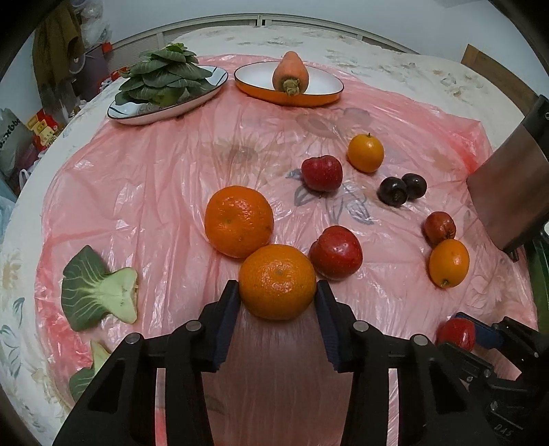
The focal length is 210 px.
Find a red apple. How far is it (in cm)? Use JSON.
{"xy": [336, 254], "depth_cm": 11.9}
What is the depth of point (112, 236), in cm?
11.8
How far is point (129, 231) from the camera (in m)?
0.122
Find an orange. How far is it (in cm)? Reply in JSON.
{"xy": [277, 278], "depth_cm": 10.3}
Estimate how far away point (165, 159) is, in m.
0.161
